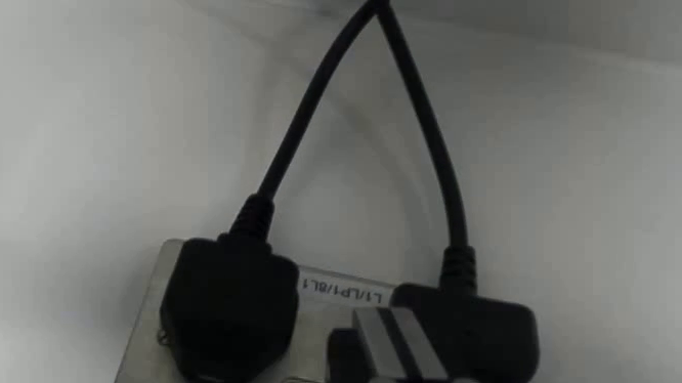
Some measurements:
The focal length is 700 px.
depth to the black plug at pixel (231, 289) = 24.1 centimeters
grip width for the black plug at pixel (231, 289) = 5.2 centimeters
